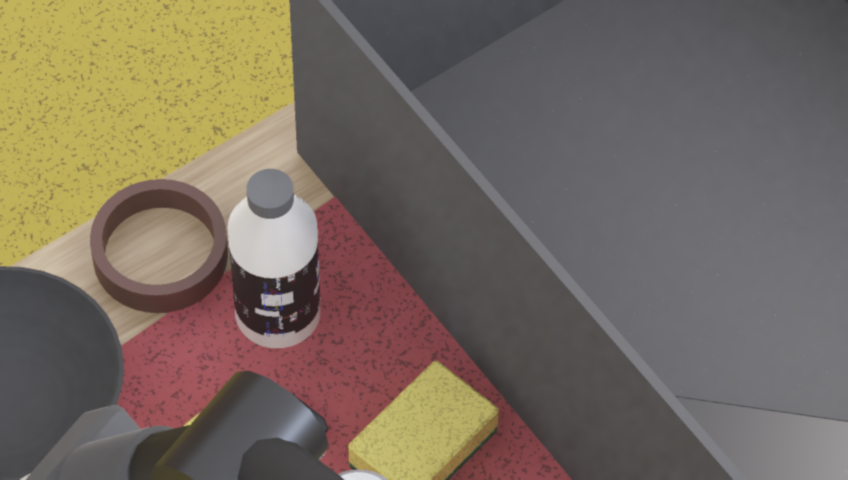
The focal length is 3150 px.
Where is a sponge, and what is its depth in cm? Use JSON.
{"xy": [426, 429], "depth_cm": 205.3}
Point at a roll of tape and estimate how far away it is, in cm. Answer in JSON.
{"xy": [152, 199], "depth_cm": 216.6}
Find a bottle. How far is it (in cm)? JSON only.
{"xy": [274, 262], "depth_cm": 202.6}
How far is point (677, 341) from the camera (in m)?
2.12
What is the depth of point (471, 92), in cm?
222.7
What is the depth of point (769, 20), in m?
2.26
